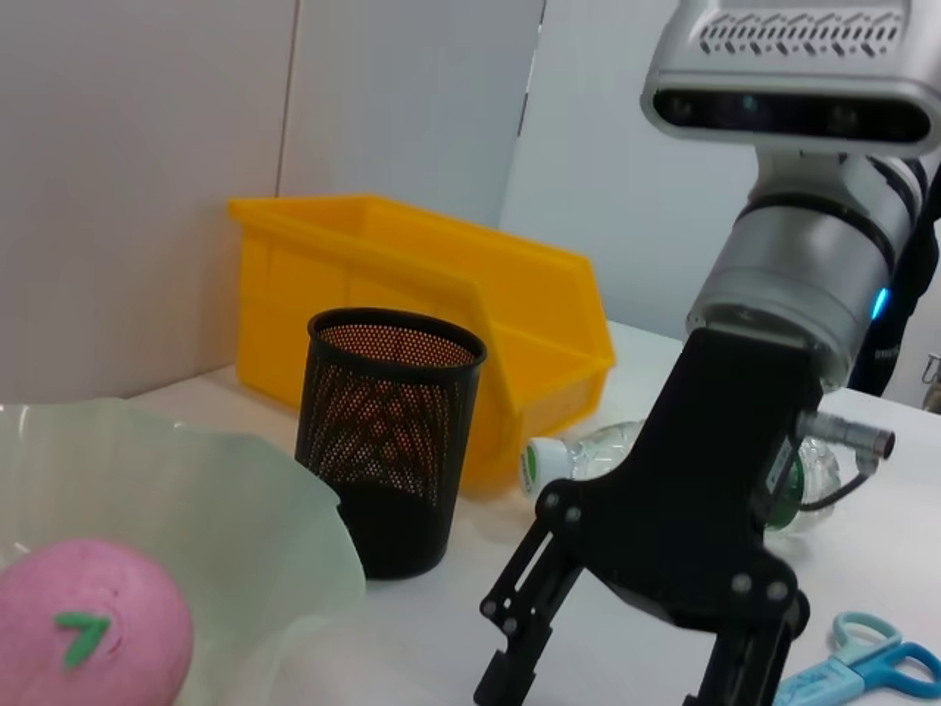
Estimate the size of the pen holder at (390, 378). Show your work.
True span ≈ 12.8 cm
Opposite edges: (371, 577), (400, 312)
Apparent span = sqrt((400 - 371)^2 + (577 - 312)^2) = 267 px
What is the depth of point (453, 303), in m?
0.474
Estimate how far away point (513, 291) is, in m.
0.595
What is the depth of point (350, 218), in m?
0.632
